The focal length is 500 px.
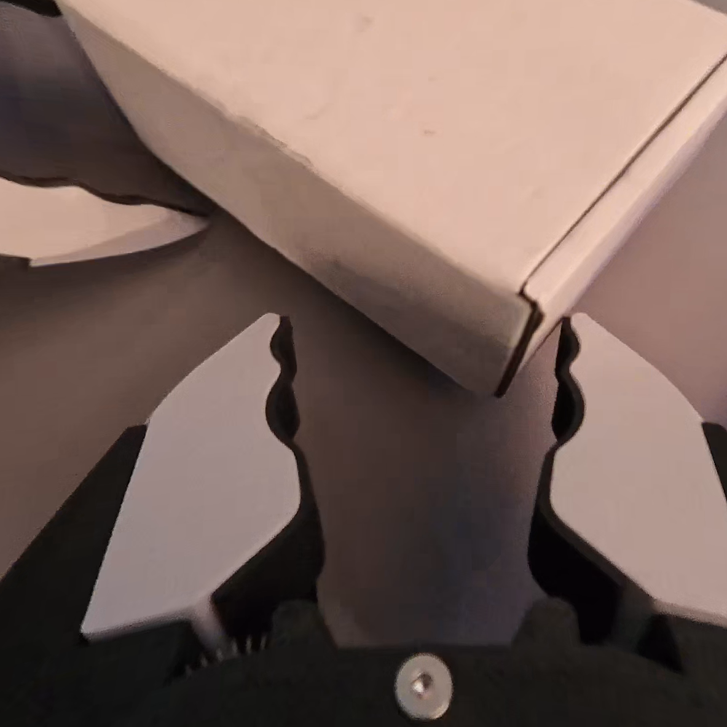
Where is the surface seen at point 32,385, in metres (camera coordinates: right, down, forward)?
(-0.118, 0.007, 0.201)

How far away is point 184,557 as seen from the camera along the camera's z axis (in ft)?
0.24

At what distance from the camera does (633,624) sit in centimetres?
6.0

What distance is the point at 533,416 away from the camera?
0.17 metres

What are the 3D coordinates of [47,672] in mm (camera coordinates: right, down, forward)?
(-34, 34, 62)

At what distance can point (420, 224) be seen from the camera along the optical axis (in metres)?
0.10

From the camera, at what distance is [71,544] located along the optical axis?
76mm

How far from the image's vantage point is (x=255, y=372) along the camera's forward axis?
0.11 metres

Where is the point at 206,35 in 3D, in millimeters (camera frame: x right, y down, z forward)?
(-37, -81, 124)

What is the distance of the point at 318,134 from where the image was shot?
0.356 ft

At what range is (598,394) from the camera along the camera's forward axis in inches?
3.57

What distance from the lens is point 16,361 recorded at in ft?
0.67
